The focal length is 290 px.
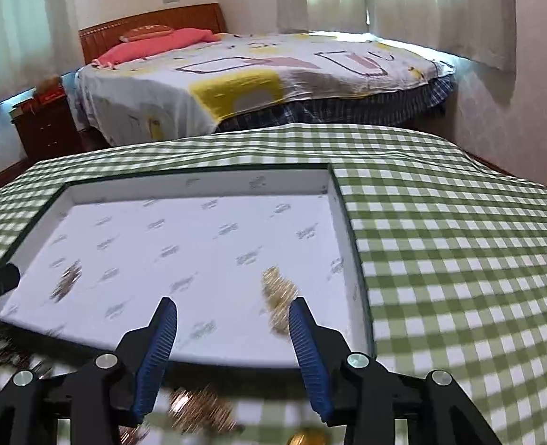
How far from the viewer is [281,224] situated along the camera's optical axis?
27.8 centimetres

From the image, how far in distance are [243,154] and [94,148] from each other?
6.462ft

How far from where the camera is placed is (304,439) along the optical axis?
129 millimetres

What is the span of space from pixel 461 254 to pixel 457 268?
2.1 cm

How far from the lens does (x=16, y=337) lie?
0.163 m

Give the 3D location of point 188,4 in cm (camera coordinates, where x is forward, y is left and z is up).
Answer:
(211.5, 71.5, 207.4)

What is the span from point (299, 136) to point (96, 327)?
41.2 cm

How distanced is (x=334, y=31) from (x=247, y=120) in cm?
144.2

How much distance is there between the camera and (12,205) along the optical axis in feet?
1.140

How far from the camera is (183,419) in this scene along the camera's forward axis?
0.455 feet

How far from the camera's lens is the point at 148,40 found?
66.31 inches

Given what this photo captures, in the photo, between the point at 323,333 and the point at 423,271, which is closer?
the point at 323,333

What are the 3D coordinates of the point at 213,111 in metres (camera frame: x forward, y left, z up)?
(0.538, 0.112, 0.219)

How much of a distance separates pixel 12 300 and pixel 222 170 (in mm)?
268

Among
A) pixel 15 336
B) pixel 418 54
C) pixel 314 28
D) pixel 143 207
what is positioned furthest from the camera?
pixel 314 28

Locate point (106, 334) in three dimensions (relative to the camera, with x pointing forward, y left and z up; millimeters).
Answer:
(183, 124, -85)

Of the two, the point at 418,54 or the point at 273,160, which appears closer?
the point at 273,160

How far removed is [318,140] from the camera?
47.0 cm

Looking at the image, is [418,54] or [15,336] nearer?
[15,336]

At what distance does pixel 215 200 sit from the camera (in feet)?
1.022

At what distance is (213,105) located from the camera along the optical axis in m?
0.536

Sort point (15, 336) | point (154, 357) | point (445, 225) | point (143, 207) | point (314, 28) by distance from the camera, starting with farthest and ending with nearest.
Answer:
point (314, 28)
point (143, 207)
point (445, 225)
point (15, 336)
point (154, 357)

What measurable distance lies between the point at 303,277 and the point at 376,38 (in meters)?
1.771
